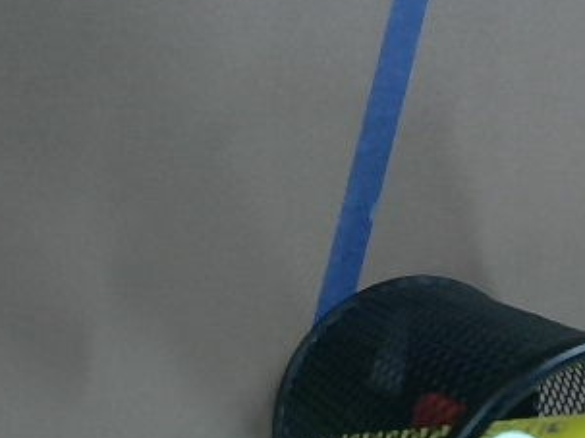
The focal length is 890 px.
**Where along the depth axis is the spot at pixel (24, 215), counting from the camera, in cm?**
Around 22.0 cm.

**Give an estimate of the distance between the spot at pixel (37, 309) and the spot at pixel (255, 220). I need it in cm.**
Around 5.7 cm.

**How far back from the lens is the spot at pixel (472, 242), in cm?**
Around 25.3 cm.

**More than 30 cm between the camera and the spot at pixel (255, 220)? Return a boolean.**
False

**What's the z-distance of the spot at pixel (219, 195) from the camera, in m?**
Around 0.232 m.

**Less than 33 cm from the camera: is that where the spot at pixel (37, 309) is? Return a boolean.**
True

